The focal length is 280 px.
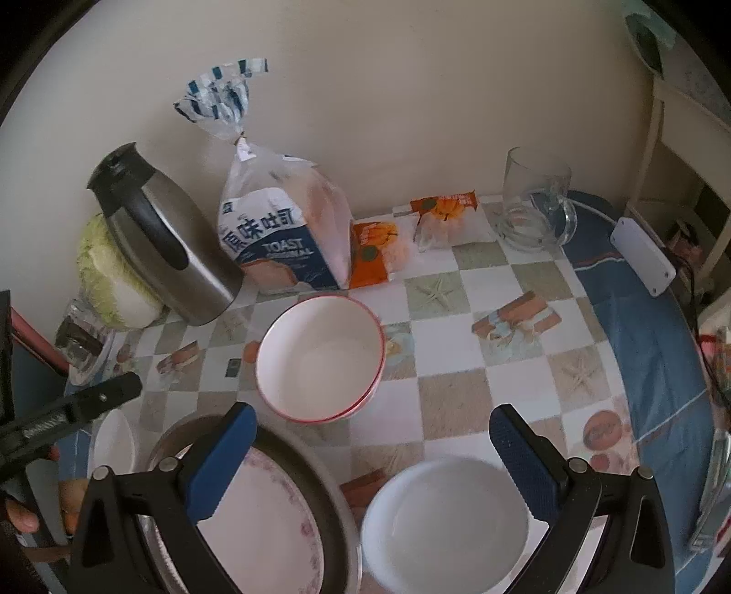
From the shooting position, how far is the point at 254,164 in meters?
0.23

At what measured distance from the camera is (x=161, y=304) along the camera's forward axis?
0.38 metres

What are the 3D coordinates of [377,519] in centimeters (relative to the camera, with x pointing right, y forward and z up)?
(0.5, 16.0, -13.7)

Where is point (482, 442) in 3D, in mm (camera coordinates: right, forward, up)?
(96, 212, -104)

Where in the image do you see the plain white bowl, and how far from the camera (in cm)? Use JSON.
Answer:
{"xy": [446, 520], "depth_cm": 16.9}

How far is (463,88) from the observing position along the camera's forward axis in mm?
250

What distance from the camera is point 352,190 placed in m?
0.38

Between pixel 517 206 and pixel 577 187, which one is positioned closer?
pixel 517 206

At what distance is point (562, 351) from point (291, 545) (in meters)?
0.31

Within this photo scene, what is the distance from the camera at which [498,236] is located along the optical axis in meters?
0.33

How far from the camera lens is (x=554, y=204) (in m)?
0.24

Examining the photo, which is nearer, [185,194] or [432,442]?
[432,442]

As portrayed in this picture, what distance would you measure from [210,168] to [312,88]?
188 mm

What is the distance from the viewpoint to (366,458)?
0.744 ft

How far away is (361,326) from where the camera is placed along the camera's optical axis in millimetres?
244

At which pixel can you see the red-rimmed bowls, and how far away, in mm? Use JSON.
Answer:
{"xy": [319, 361], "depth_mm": 269}

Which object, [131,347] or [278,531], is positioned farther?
[131,347]

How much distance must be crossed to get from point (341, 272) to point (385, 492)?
230 mm

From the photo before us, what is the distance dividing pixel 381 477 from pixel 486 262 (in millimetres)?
263
